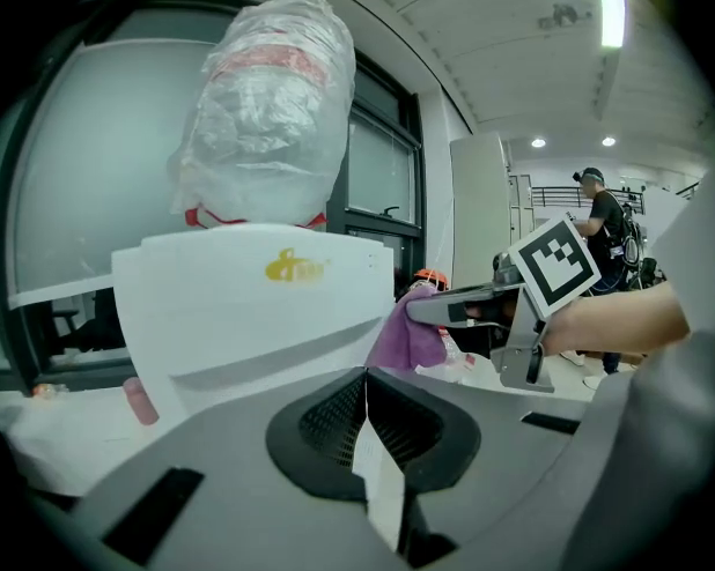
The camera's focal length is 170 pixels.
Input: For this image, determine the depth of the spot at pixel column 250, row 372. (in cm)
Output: The depth of the spot at pixel column 250, row 372 is 15.9 cm.
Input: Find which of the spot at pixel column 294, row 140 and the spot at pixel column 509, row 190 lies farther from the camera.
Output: Comparing the spot at pixel column 294, row 140 with the spot at pixel column 509, row 190, the object at greater depth is the spot at pixel column 509, row 190.
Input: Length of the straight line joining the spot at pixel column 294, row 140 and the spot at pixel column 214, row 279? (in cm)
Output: The real-world distance between the spot at pixel column 294, row 140 and the spot at pixel column 214, row 279 is approximately 17.3 cm.
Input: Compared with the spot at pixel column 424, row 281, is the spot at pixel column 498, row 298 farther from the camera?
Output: no
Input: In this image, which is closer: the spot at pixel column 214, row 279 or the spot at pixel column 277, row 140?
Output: Of the spot at pixel column 214, row 279 and the spot at pixel column 277, row 140, the camera is closer to the spot at pixel column 214, row 279.
